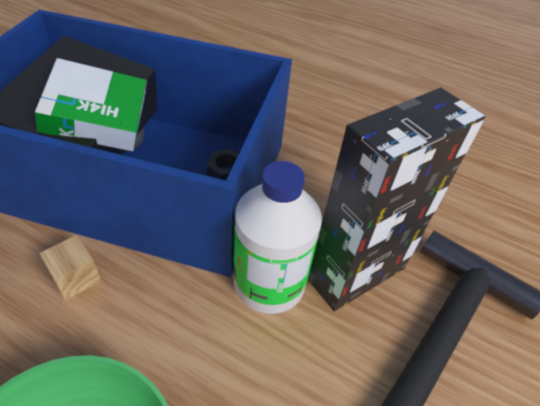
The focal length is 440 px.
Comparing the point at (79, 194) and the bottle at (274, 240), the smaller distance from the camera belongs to the bottle at (274, 240).
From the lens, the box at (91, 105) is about 39.2 cm away.
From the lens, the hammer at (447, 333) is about 37.0 cm away.
